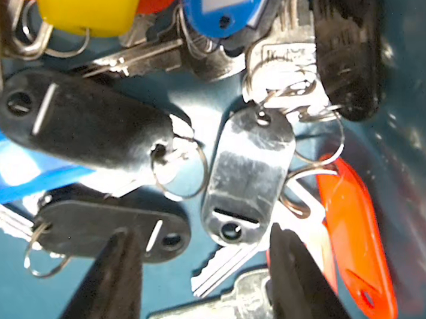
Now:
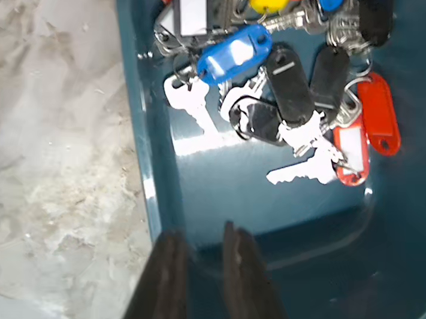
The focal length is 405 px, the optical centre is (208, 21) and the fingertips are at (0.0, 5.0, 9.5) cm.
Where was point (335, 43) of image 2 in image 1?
[261, 100]
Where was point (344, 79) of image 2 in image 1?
[281, 175]
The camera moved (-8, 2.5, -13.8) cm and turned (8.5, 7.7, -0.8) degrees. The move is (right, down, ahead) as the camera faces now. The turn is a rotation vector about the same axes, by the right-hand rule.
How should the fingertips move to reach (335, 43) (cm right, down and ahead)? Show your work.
Match in image 1: (261, 100)
Lens distortion: small
With the camera's turn undone = (261, 100) rotated by (-8.5, -7.7, 0.8) degrees = (206, 164)
Parallax in x = 206 − 335 = -129 px
Pixels from centre = 206 − 208 = -2 px
Depth = (focal length × move right − pixels from centre × move ahead) / parallax = (405 × (-8) − (-2) × (-13.8)) / (-129) = (-3240 − 27.6) / (-129) = -3267.6 / (-129) = 25.3 cm
Right of the camera = (x − centre x) × depth / focal length = (335 − 208) × 25.3 / 405 = 7.9 cm
Down from the camera = (y − centre y) × depth / focal length = (43 − 21) × 25.3 / 405 = 1.4 cm
Offset = (right, down, depth) − fingertips = (7.9, 1.4, 25.3) − (0.0, 5.0, 9.5) = (7.9, -3.6, 15.8) cm
Between the fingers? no
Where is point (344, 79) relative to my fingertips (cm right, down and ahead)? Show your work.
Match in image 1: (281, 175)
Lens distortion: small
With the camera's turn undone = (281, 175) rotated by (-8.5, -7.7, 0.8) degrees = (226, 246)
Parallax in y = 246 − 79 = 167 px
Pixels from centre = 246 − 21 = 225 px
Depth = (focal length × move down − pixels from centre × move ahead) / parallax = (405 × 2.5 − 225 × (-13.8)) / 167 = (1012.5 − (-3105)) / 167 = 4117.5 / 167 = 24.7 cm
Right of the camera ≈ 8.3 cm
Down from the camera ≈ 3.3 cm
Offset = (right, down, depth) − fingertips = (8.3, 3.3, 24.7) − (0.0, 5.0, 9.5) = (8.3, -1.7, 15.2) cm
Between the fingers? no
